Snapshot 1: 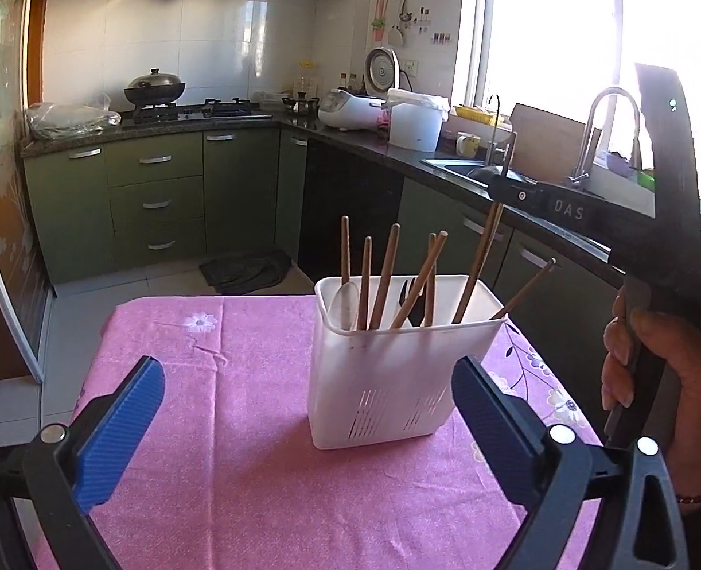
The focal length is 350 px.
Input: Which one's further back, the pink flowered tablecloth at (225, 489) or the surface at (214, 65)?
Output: The surface at (214, 65).
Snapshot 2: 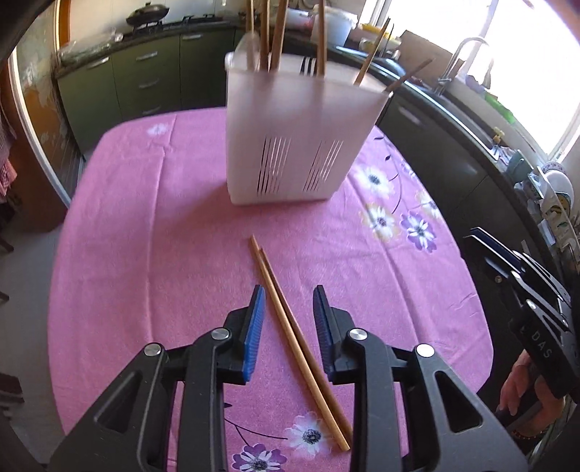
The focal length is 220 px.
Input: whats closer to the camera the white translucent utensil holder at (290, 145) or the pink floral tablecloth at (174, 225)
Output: The white translucent utensil holder.
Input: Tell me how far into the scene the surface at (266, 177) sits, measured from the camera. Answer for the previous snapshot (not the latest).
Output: Roughly 1725 millimetres.
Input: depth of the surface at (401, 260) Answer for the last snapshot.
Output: Roughly 257 millimetres.
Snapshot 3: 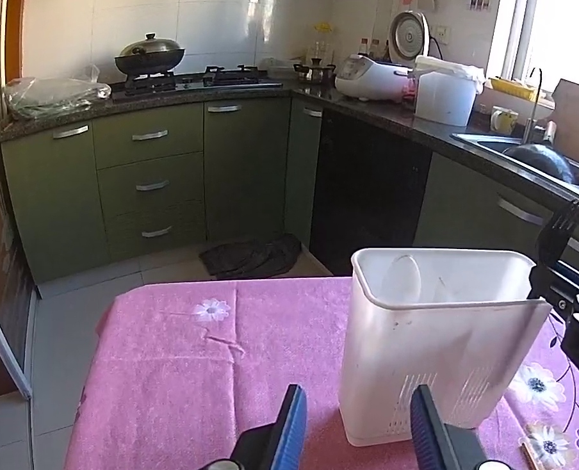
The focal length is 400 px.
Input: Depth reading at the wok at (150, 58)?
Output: Roughly 1508 millimetres.
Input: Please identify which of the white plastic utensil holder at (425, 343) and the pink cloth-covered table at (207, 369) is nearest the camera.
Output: The white plastic utensil holder.
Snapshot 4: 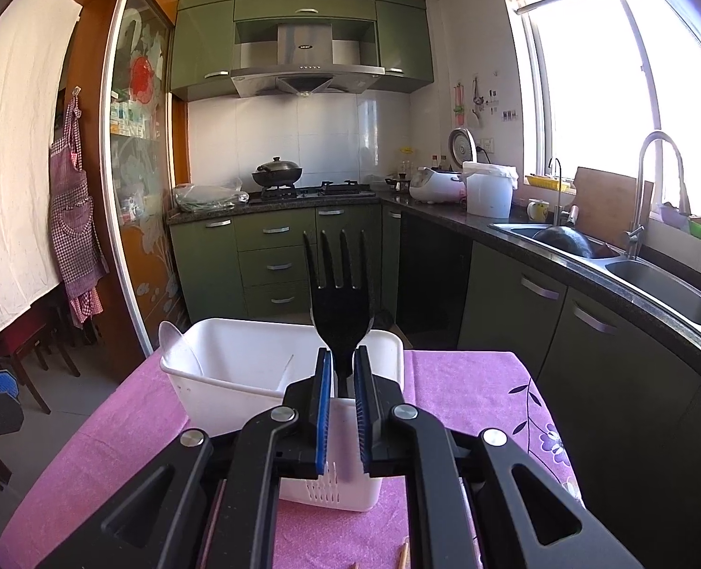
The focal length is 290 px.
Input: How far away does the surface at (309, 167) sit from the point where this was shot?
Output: Roughly 1995 millimetres.
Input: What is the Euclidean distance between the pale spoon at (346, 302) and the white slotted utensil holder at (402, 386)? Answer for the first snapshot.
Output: Roughly 86 millimetres.
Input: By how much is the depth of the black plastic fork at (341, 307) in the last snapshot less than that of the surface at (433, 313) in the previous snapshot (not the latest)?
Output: 98 millimetres.
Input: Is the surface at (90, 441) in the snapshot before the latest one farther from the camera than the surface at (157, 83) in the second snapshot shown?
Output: Nope.
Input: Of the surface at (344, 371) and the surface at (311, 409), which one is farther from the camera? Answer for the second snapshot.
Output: The surface at (311, 409).
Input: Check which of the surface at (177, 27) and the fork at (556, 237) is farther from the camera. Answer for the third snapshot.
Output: The surface at (177, 27).
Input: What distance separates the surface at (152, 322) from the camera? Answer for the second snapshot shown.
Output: Roughly 166 millimetres.
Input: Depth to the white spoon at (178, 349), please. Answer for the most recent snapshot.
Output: Roughly 160 millimetres.
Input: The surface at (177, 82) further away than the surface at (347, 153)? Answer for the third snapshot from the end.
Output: Yep.
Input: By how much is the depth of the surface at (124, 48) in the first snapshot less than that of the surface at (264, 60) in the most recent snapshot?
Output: 282 millimetres.
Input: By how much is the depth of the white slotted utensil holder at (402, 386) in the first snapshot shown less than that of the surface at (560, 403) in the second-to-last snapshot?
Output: 48 millimetres.
